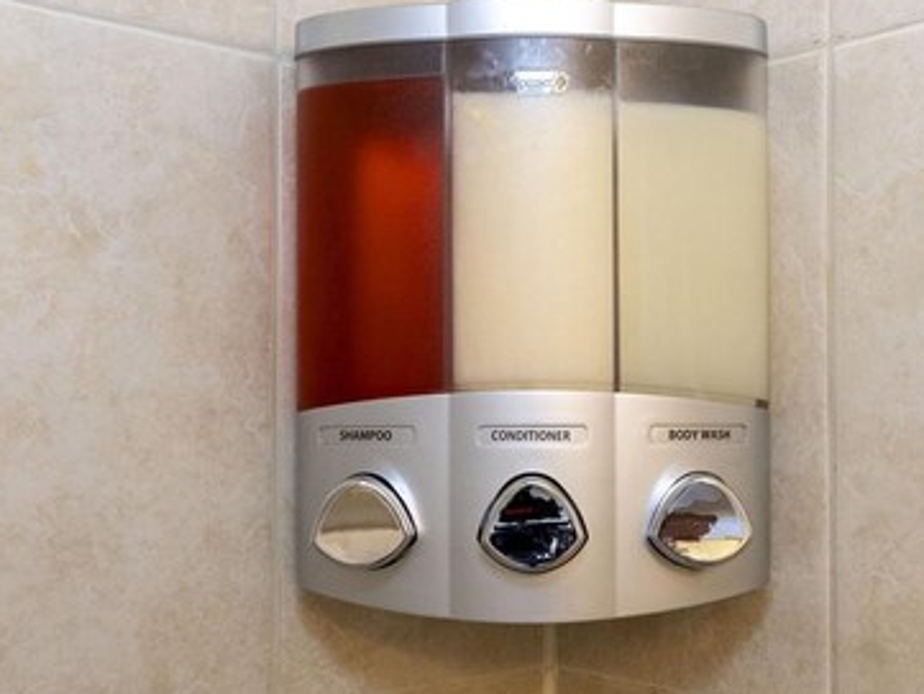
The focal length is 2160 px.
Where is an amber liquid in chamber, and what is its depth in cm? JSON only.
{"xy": [369, 242], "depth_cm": 92.1}
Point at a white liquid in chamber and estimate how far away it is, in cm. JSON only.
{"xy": [692, 249], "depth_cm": 92.6}
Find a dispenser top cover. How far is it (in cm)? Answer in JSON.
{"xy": [528, 21], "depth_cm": 90.2}
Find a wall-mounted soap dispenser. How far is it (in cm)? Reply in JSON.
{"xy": [533, 306], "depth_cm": 90.2}
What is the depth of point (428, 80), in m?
0.911
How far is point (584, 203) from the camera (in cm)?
90.9
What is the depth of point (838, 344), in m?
0.932
